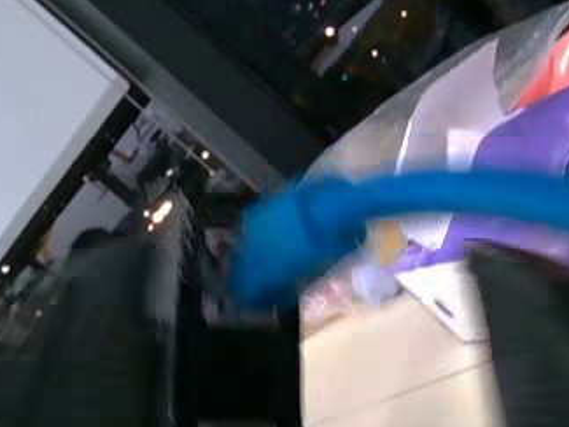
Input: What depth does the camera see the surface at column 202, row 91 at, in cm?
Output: About 104.3 cm
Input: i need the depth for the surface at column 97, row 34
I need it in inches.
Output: About 38.9 in
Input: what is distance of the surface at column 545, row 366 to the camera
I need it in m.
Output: About 0.078 m
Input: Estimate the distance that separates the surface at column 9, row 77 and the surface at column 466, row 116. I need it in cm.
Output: About 82.4 cm
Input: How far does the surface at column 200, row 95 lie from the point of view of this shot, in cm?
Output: About 103.5 cm
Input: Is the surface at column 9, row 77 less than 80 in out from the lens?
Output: Yes
